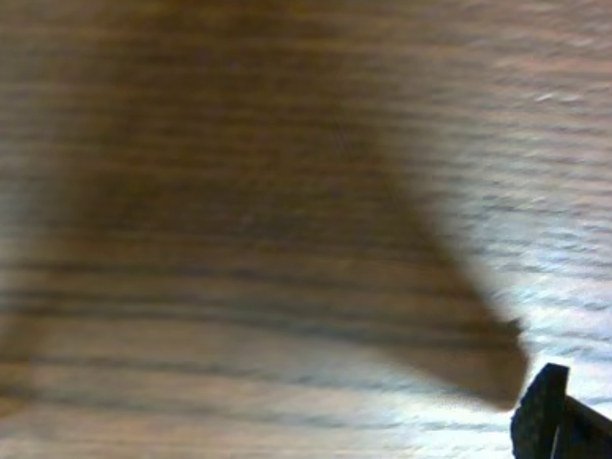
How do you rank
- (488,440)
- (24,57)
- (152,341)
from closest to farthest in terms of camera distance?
(24,57) → (152,341) → (488,440)

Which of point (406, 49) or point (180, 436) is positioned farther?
point (180, 436)

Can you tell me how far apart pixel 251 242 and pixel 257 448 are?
0.047 metres

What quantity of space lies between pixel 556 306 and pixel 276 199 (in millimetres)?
57

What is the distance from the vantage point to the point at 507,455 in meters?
0.116

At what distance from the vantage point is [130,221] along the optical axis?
79mm

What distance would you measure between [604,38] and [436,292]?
0.150 feet

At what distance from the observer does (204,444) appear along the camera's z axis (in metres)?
0.100

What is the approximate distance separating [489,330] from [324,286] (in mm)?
34

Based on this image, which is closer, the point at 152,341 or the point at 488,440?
the point at 152,341

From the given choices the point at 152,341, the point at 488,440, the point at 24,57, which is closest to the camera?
the point at 24,57

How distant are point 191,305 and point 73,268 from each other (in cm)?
2.1

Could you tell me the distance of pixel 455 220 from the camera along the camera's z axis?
0.295 ft

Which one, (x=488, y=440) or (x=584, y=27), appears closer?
(x=584, y=27)

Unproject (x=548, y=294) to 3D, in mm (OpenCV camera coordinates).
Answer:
(43, 12, 100)

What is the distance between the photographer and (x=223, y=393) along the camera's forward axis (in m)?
0.096

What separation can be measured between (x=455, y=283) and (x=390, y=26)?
4.5cm

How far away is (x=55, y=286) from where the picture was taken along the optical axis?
0.263 feet

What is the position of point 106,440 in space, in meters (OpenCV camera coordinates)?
(-0.039, 0.042, 0.095)

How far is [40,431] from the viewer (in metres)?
0.091

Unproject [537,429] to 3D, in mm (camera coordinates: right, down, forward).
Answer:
(39, 34, 93)

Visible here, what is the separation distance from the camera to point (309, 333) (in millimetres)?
94

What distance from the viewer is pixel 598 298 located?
103mm
